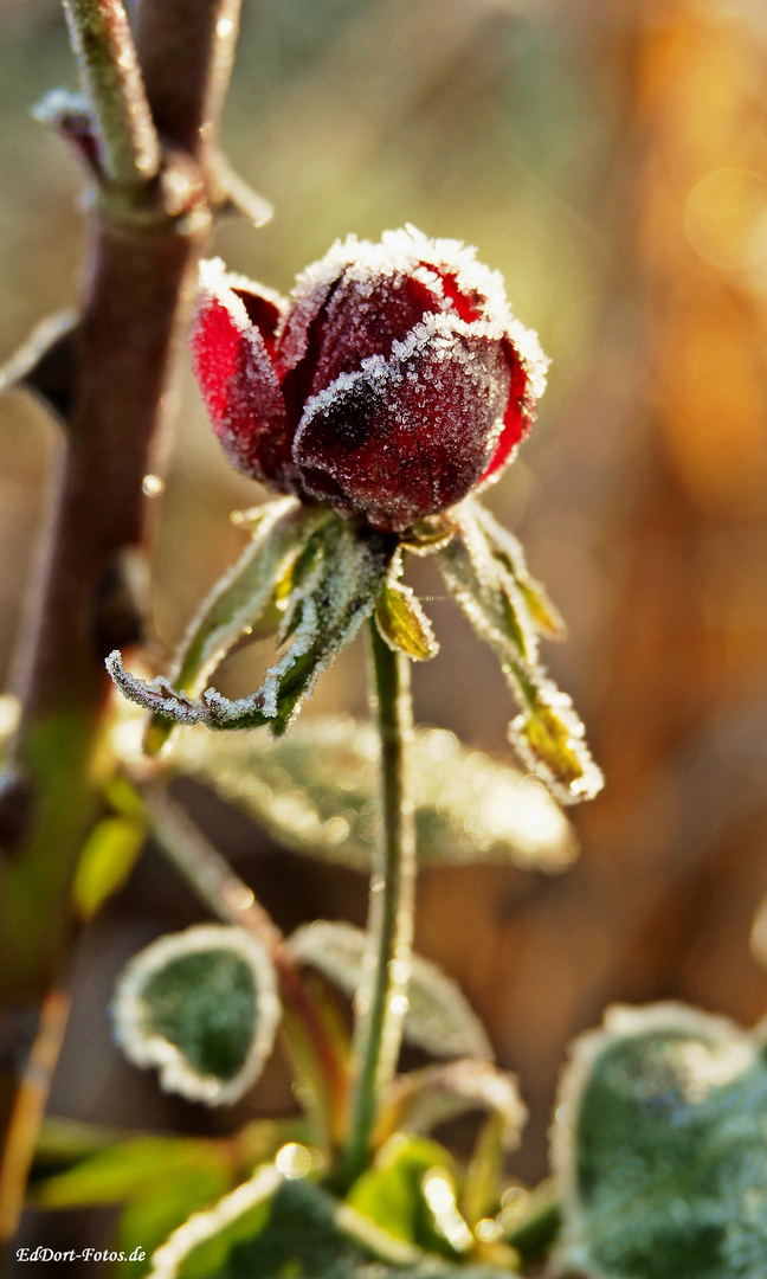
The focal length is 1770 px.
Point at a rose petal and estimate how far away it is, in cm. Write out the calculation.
Pixel: (243, 373)
Edges: (214, 261), (271, 486)
Size in the image = √((271 − 214)² + (486 − 261)²) = 232 px
Actual size ≈ 1.8 cm
Depth = focal length × actual size ÷ size in the image = 1770 × 1.8 ÷ 232 = 13.7 cm
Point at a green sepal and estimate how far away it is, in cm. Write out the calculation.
Pixel: (514, 644)
Edges: (461, 507), (578, 801)
Size in the image = √((578 − 461)² + (801 − 507)²) = 316 px
Actual size ≈ 2.6 cm
Depth = focal length × actual size ÷ size in the image = 1770 × 2.6 ÷ 316 = 14.6 cm
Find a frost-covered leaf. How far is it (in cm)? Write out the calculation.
Pixel: (347, 790)
Edges: (171, 760), (573, 833)
Size in the image = √((573 − 171)² + (833 − 760)²) = 409 px
Actual size ≈ 4.5 cm
Depth = focal length × actual size ÷ size in the image = 1770 × 4.5 ÷ 409 = 19.5 cm
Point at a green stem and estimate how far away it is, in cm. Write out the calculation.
Pixel: (386, 908)
Edges: (348, 1184), (374, 624)
Size in the image = √((374 − 348)² + (1184 − 624)²) = 561 px
Actual size ≈ 5.0 cm
Depth = focal length × actual size ÷ size in the image = 1770 × 5.0 ÷ 561 = 15.8 cm
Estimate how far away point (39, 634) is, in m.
0.17
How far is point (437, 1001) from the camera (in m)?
0.20
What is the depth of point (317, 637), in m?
0.13
